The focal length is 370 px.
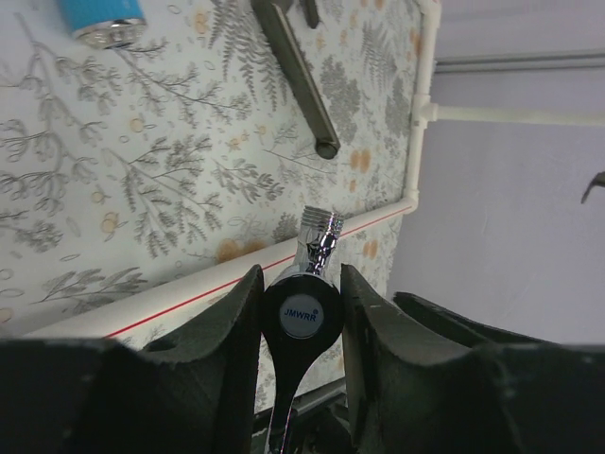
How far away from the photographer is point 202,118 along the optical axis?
292 mm

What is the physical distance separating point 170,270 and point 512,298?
2.331ft

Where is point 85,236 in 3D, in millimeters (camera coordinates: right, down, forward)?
(-138, 6, 228)

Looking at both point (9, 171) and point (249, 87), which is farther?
point (249, 87)

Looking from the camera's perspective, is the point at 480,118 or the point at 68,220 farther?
the point at 480,118

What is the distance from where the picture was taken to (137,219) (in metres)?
0.258

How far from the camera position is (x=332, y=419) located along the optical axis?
56.8 cm

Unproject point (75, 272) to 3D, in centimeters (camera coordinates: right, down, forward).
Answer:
(-14.4, 2.8, 22.7)

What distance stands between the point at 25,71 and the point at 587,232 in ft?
2.851

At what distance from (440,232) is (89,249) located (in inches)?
29.29

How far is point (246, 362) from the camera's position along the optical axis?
4.14 inches

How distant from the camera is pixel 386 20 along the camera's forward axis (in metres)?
0.562

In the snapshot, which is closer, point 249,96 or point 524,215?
point 249,96

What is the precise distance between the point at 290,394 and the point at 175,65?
0.237 m

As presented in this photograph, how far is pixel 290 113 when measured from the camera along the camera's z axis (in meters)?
0.393

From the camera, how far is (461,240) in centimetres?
81.2

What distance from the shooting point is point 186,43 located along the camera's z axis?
10.53 inches
